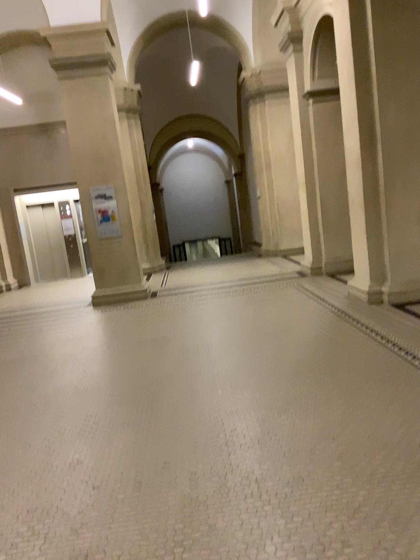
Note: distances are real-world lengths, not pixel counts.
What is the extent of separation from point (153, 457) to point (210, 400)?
2.60ft

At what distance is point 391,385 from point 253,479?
141cm

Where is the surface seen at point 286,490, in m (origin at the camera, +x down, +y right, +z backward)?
(1.08, 0.39, -2.31)

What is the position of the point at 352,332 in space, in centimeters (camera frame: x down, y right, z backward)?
(57, 140, -452)

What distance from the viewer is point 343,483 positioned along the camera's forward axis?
2.31 metres

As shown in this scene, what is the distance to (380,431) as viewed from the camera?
2736 mm

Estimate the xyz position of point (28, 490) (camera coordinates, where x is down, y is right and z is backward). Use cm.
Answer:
(122, -102, -262)

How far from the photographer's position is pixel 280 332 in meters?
4.83

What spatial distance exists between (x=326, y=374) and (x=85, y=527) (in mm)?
2116

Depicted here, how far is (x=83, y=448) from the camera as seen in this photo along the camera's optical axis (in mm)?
2996

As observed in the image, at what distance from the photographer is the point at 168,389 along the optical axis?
12.4 ft

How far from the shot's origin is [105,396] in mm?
3812

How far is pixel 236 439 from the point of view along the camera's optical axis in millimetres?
2859

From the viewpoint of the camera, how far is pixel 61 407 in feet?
12.2

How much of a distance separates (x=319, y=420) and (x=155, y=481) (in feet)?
3.61

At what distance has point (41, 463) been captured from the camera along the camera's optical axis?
2883 millimetres
